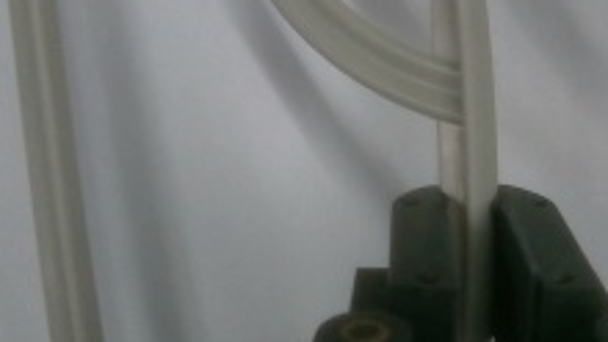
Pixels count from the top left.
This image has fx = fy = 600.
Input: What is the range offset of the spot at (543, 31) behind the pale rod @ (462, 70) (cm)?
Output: 4.7 cm
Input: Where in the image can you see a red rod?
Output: I'd need a view that shows the red rod, and this one doesn't.
